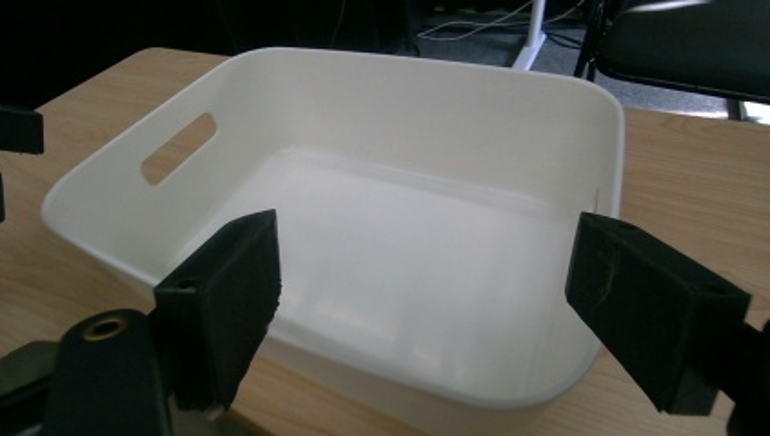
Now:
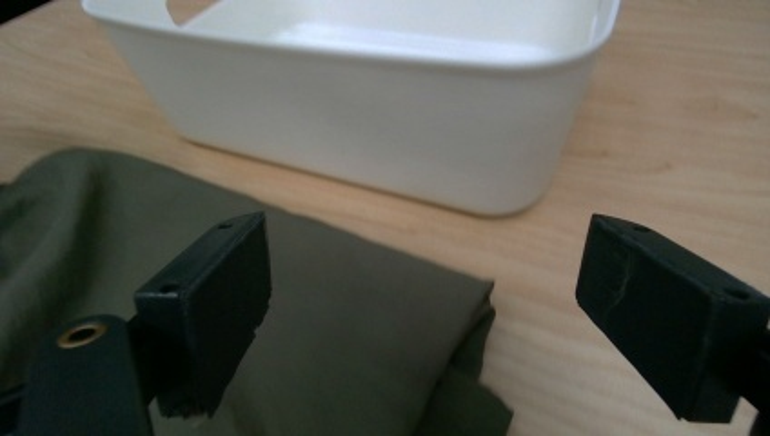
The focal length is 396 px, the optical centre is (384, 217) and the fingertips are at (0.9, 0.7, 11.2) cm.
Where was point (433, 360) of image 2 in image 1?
out of view
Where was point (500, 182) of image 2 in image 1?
[482, 435]
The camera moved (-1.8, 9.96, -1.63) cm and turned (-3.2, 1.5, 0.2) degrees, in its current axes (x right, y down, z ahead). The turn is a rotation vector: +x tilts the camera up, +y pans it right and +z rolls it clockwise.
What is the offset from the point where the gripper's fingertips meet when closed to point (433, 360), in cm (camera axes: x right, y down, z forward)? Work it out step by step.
Same point in image 1: out of view, so can't triangulate
Estimated depth ≈ 13.9 cm
Right of the camera = (x − centre x) × depth ÷ focal length = (433 − 384) × 13.9 ÷ 396 = 1.7 cm
Down from the camera = (y − centre y) × depth ÷ focal length = (360 − 217) × 13.9 ÷ 396 = 5.0 cm
From the fingertips = (right, down, depth) − fingertips = (1.7, 5.0, 13.9) − (0.9, 0.7, 11.2) = (0.8, 4.3, 2.7) cm
Between the fingers? no
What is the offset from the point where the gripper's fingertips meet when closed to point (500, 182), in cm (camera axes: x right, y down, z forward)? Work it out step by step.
Same point in image 1: (482, 435)
Lens distortion: small
Without the rotation = (482, 435) rotated by (3.2, -1.5, -0.2) degrees = (469, 406)
Disparity in y = 406 − 182 = 224 px
Pixels from centre = 406 − 217 = 189 px
Depth = (focal length × move down − pixels from centre × move ahead) ÷ disparity = (396 × 9.96 − 189 × (-1.63)) ÷ 224 = (3944.16 − (-308.07)) ÷ 224 = 4252.23 ÷ 224 = 19.0 cm
Right of the camera = (x − centre x) × depth ÷ focal length = (500 − 384) × 19.0 ÷ 396 = 5.6 cm
Down from the camera = (y − centre y) × depth ÷ focal length = (182 − 217) × 19.0 ÷ 396 = -1.7 cm
From the fingertips = (right, down, depth) − fingertips = (5.6, -1.7, 19.0) − (0.9, 0.7, 11.2) = (4.7, -2.4, 7.8) cm
Between the fingers? no
